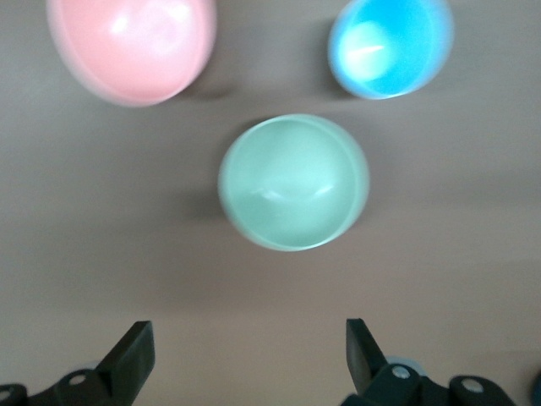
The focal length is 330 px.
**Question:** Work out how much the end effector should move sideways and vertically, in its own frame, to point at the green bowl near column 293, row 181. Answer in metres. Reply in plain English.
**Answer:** To center the green bowl near column 293, row 181 on the tool axis, the gripper moves 0.035 metres right and 0.062 metres up.

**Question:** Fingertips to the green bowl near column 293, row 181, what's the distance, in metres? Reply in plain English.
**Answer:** The gap between the jaw tips and the green bowl near column 293, row 181 is about 0.207 metres.

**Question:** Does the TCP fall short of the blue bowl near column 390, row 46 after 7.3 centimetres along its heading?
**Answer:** Yes.

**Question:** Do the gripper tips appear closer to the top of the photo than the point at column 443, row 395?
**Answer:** Yes.

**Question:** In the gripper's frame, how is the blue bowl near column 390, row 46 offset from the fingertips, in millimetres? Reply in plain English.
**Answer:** Measured from the fingertips in the gripper frame, the blue bowl near column 390, row 46 lies 115 millimetres right, 183 millimetres up and 141 millimetres forward.

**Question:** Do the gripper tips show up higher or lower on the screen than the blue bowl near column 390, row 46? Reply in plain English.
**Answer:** In the picture, the gripper tips appear lower than the blue bowl near column 390, row 46.

